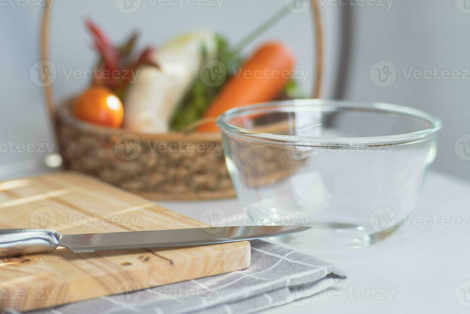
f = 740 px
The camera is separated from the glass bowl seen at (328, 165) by 69 cm.
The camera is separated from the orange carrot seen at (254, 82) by 89 cm.
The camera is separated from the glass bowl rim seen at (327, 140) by 59 cm.
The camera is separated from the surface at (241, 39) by 112 cm.
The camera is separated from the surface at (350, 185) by 67 cm.
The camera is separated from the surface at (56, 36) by 95 cm.
